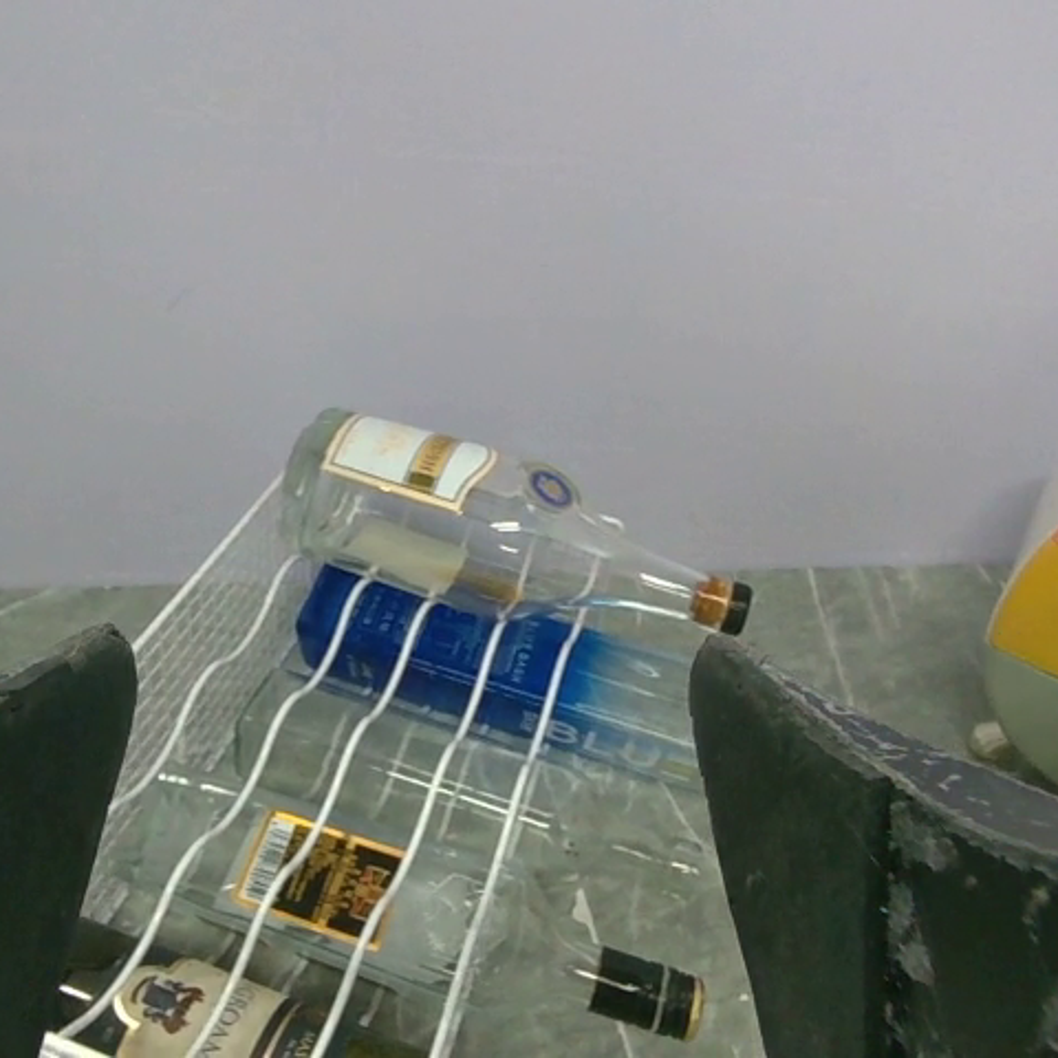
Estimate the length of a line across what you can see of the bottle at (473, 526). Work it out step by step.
True size ≈ 25.8 cm
Edge pixels: (287, 471), (748, 608)
Apparent size = √((748 - 287)² + (608 - 471)²) = 481 px
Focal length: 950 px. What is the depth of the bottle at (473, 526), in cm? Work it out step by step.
Distance from the camera = focal length × true size / apparent size = 950 × 25.8 / 481 = 51.0 cm
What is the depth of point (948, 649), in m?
0.728
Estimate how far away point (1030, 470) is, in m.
0.770
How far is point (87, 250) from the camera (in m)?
0.561
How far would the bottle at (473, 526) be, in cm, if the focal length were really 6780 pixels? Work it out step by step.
Distance from the camera = focal length × true size / apparent size = 6780 × 25.8 / 481 = 363.7 cm
